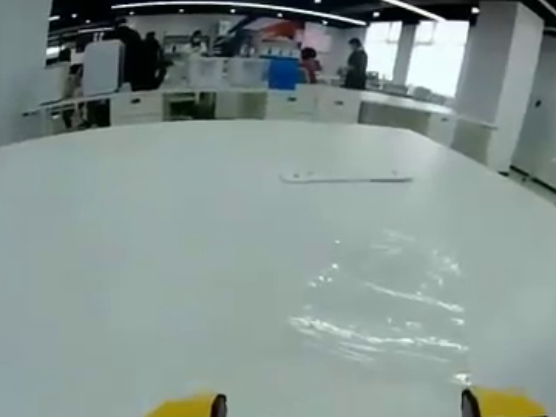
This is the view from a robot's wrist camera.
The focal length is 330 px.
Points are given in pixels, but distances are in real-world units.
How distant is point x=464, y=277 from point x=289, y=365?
Estimated: 25.5 centimetres.
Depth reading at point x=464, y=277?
Looks like 35.3 centimetres.
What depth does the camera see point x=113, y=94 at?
198.9 centimetres, roughly.
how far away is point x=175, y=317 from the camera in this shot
It's about 27.8 centimetres away.
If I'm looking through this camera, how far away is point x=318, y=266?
36.2 centimetres.
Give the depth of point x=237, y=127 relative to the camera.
It's roughly 101.2 centimetres from the lens.
